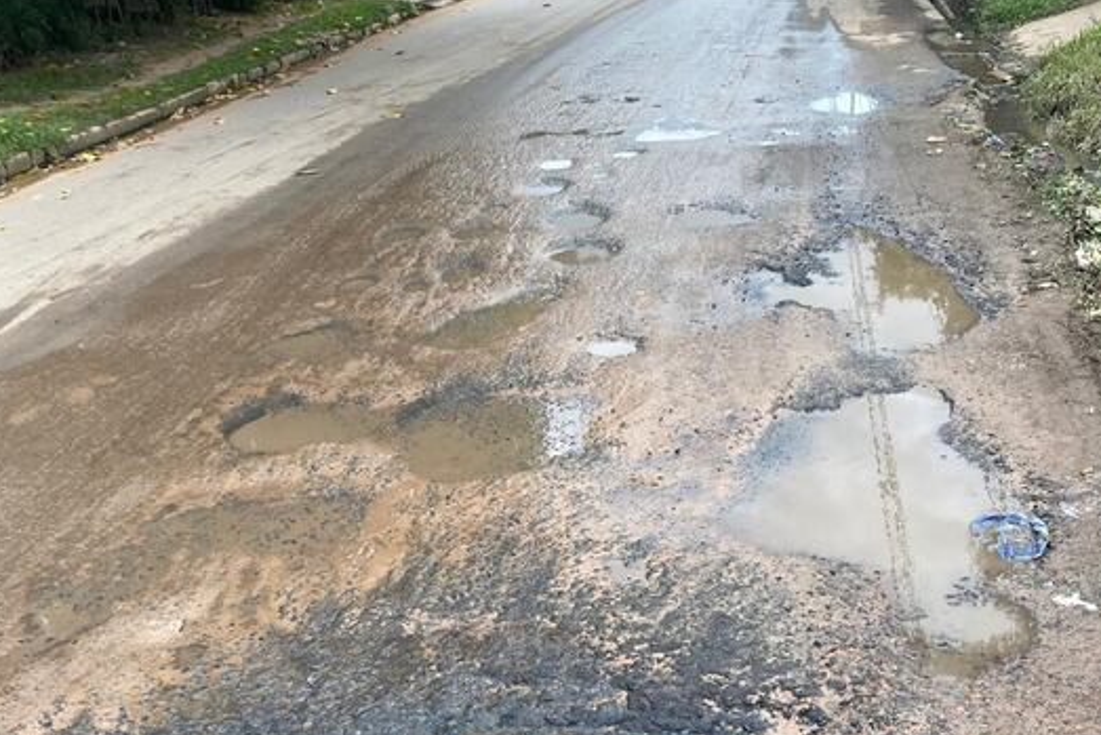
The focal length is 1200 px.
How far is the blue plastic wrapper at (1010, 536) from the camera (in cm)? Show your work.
Opposite edges: (972, 534), (1050, 534)
Physical size ≈ 25.6 cm
Size in the image = 1050 - 972 = 78 px
Depth = focal length × physical size / size in the image = 1200 × 25.6 / 78 = 393.8 cm
